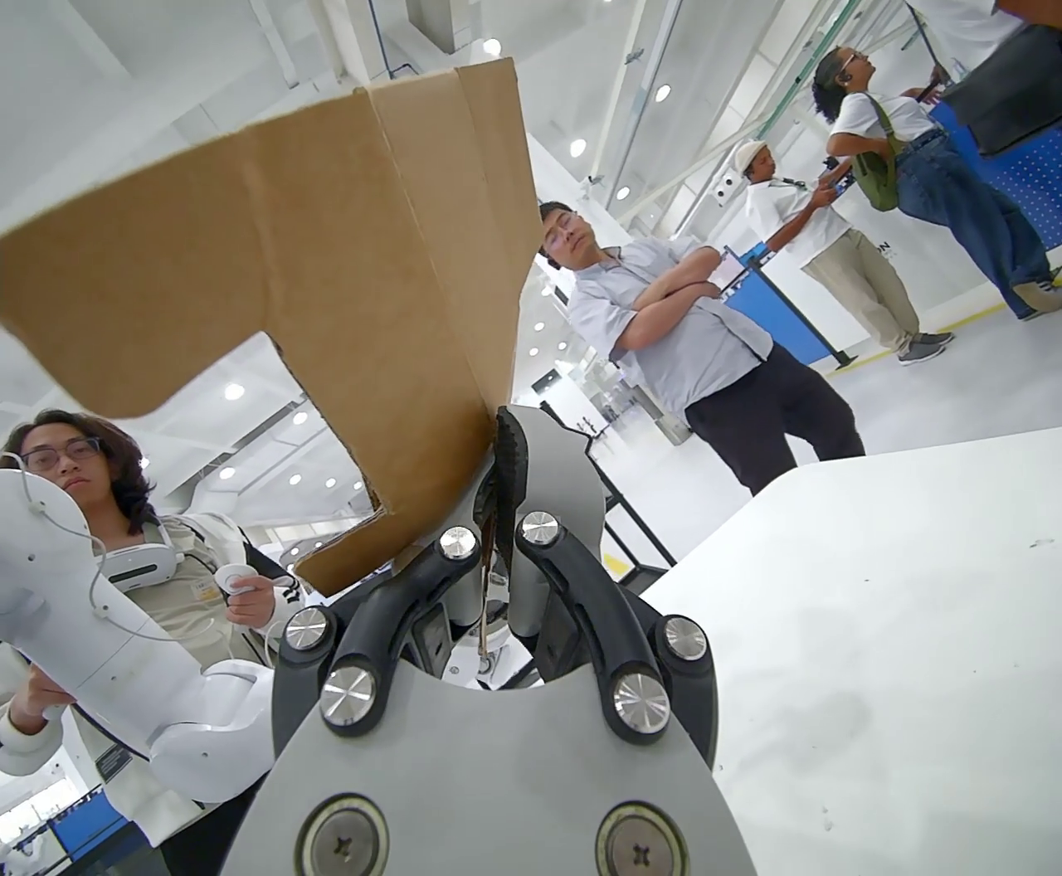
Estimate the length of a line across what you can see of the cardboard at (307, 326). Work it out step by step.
True size ≈ 8.8 cm
Edges: (234, 134), (395, 554)
Apparent size = √((395 − 234)² + (554 − 134)²) = 450 px
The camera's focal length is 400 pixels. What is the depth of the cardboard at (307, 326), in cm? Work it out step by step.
Depth = focal length × true size ÷ apparent size = 400 × 8.8 ÷ 450 = 7.8 cm
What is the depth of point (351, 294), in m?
0.08
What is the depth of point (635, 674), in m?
0.06
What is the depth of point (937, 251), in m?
2.30
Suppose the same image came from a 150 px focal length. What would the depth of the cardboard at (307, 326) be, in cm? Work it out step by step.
Depth = focal length × true size ÷ apparent size = 150 × 8.8 ÷ 450 = 2.9 cm
